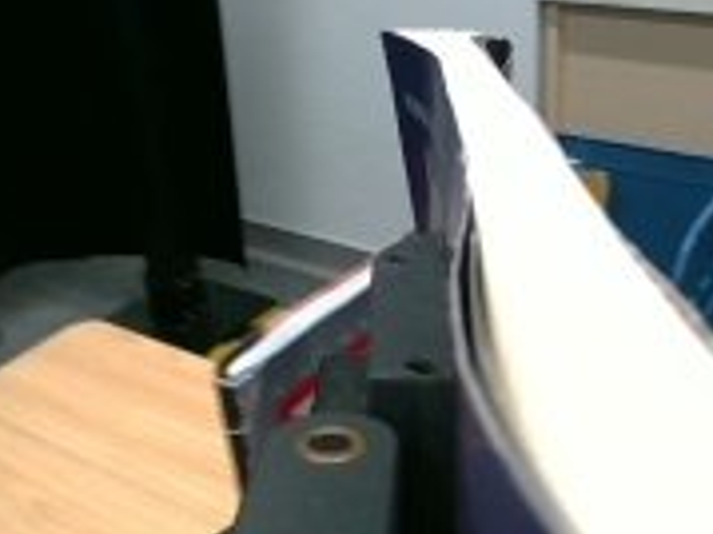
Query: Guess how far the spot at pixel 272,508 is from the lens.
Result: I'd say 2.7 inches.
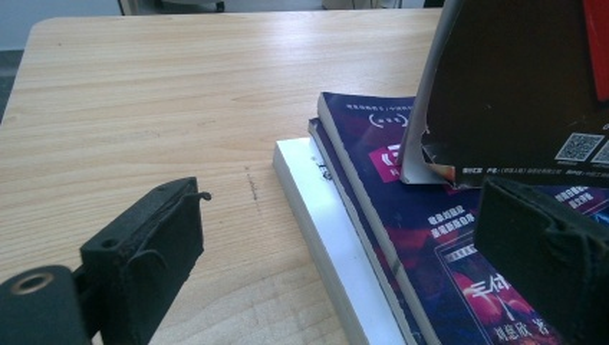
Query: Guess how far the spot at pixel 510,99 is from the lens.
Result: I'd say 5.7 inches.
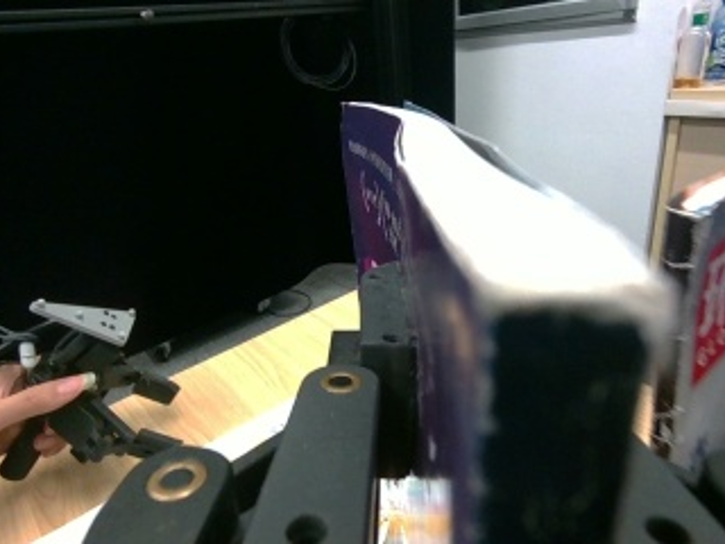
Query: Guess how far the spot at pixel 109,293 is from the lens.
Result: I'd say 54.8 inches.
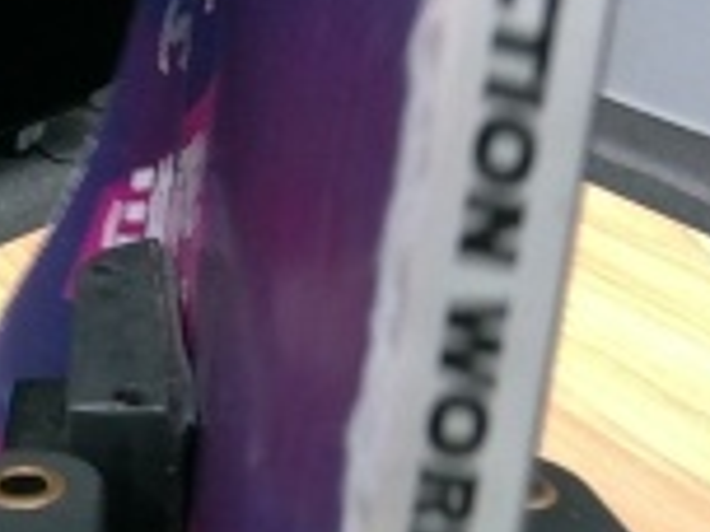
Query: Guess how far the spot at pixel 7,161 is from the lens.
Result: I'd say 66.4 inches.
